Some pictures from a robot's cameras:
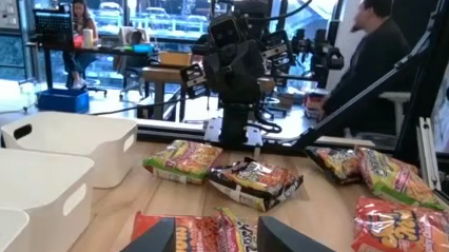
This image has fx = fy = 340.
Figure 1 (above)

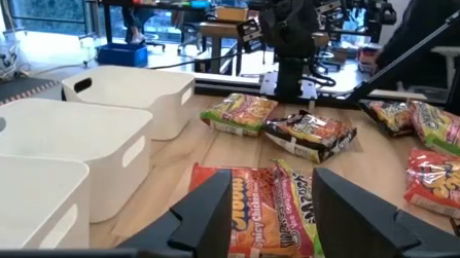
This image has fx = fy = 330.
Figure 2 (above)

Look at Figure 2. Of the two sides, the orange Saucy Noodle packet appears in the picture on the right.
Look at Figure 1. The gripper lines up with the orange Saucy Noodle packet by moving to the right.
